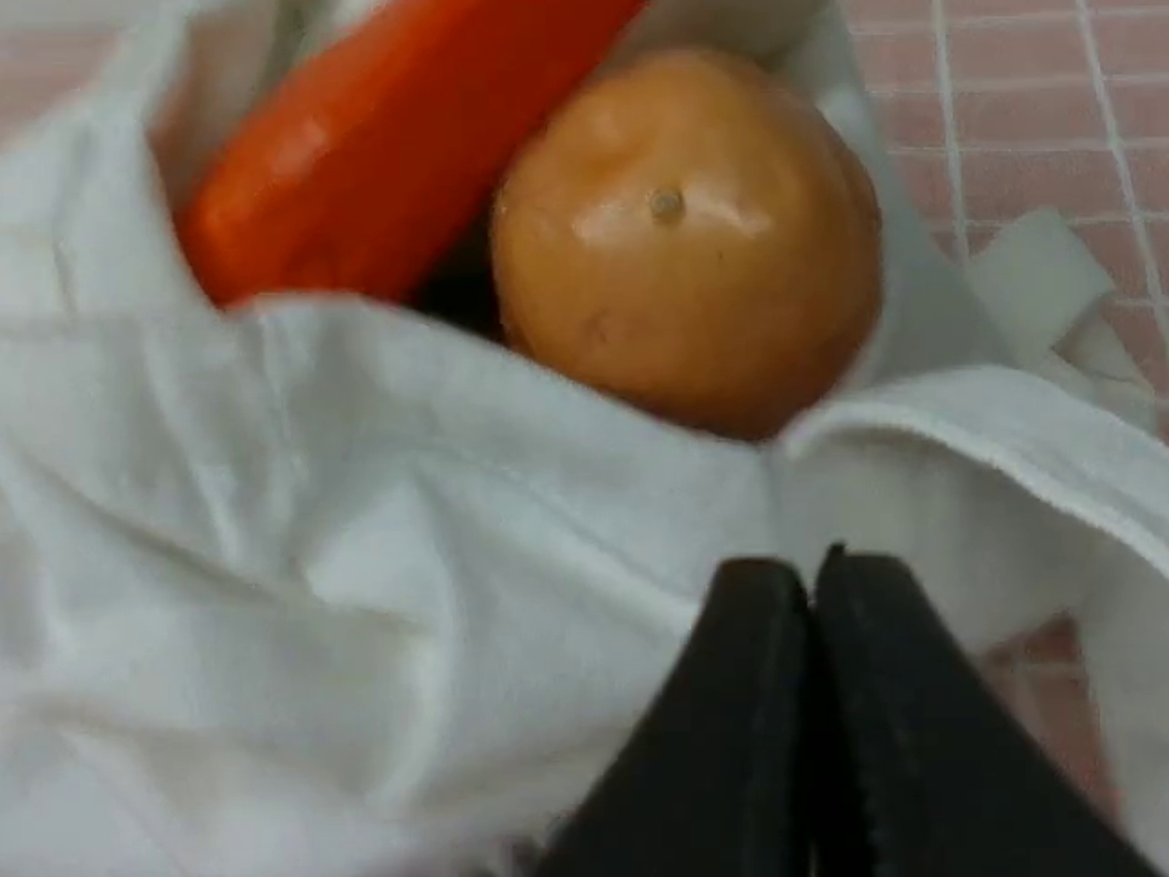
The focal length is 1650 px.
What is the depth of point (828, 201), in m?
0.253
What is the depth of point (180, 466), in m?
0.241
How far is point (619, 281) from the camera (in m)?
0.249
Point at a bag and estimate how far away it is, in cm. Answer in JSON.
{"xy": [193, 550], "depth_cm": 24.1}
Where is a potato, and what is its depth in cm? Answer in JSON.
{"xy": [686, 233], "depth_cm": 24.6}
